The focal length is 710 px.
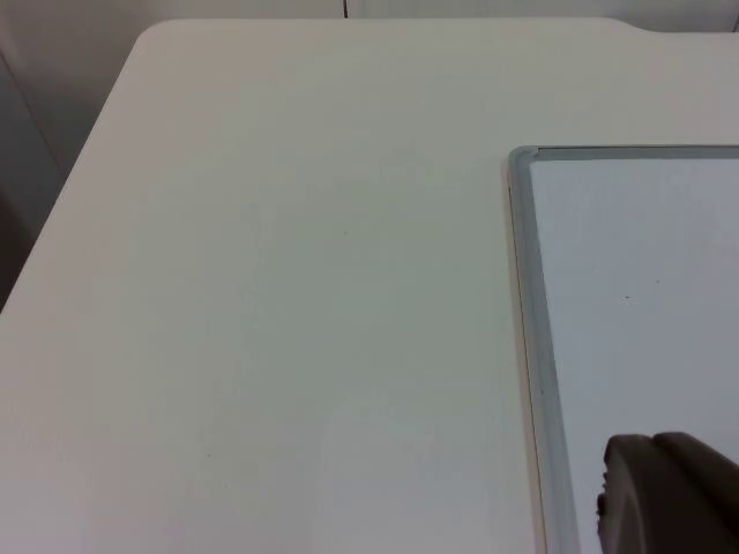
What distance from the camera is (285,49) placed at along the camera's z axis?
71.8 centimetres

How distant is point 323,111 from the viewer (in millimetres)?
648

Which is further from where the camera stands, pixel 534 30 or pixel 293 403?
pixel 534 30

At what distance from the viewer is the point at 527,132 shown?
620mm

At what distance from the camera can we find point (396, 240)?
0.539 meters

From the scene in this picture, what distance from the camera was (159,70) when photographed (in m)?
0.697

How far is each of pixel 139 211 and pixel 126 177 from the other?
47 millimetres

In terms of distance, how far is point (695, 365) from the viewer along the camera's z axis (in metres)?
0.459

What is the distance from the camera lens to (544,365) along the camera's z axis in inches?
18.14

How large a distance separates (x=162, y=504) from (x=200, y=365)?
0.314 ft

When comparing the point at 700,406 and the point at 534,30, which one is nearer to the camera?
the point at 700,406

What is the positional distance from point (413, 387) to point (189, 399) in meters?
0.142

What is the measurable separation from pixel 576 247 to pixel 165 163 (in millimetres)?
345

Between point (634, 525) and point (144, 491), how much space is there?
361 mm

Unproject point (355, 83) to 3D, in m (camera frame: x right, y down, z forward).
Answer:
(-0.018, -0.196, 0.676)

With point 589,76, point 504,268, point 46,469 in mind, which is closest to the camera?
point 46,469

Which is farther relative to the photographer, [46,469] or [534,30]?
[534,30]

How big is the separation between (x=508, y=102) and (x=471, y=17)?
15.1 centimetres

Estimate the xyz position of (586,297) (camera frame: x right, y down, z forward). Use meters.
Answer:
(0.148, 0.005, 0.498)

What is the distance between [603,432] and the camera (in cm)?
42.9

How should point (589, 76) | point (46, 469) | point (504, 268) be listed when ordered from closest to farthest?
1. point (46, 469)
2. point (504, 268)
3. point (589, 76)

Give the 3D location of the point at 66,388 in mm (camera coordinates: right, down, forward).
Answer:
(-197, 63, 457)

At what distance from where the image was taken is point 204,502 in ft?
1.329
